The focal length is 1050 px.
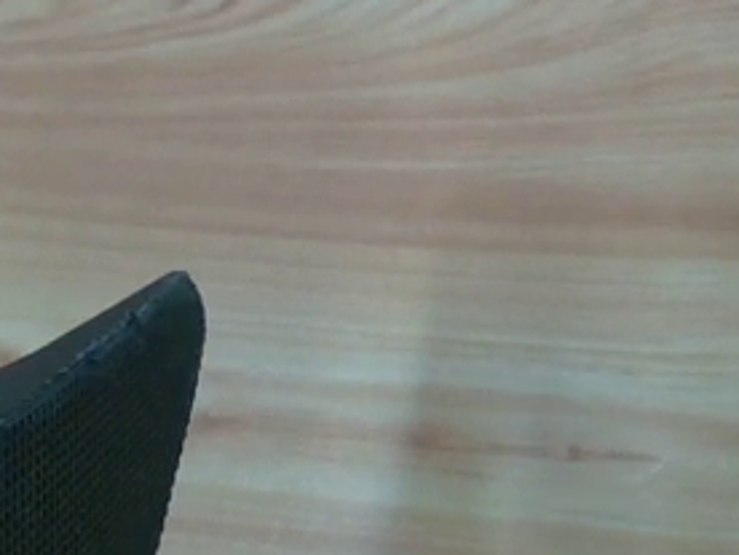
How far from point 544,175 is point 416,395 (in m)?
0.06

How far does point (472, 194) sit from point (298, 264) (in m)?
0.05

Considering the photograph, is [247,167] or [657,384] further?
[247,167]

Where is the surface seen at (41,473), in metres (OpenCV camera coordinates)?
(-0.030, 0.018, 0.104)

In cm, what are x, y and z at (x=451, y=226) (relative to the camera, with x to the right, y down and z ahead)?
(2.1, -1.3, 26.7)

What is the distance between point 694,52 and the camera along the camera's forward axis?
0.26 m

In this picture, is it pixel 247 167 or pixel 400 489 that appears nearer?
pixel 400 489

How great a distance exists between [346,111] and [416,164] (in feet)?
0.08

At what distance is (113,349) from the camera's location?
0.12 m

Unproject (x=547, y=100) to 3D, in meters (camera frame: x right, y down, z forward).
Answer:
(0.047, -0.047, 0.270)

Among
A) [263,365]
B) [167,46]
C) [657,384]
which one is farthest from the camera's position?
[167,46]

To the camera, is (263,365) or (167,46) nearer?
(263,365)

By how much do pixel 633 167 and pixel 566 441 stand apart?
7.0 cm

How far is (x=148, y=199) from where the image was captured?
28.9 centimetres

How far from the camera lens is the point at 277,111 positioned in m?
0.29

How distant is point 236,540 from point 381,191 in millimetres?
92

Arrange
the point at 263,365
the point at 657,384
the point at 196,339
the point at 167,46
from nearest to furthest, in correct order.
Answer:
the point at 196,339 → the point at 657,384 → the point at 263,365 → the point at 167,46

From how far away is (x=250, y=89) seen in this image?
0.954 ft

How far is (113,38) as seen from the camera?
12.02 inches

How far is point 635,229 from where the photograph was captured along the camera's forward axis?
0.839 feet

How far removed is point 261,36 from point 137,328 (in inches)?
7.09

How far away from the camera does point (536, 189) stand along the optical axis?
0.867 feet

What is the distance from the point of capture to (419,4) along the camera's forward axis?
0.28 meters
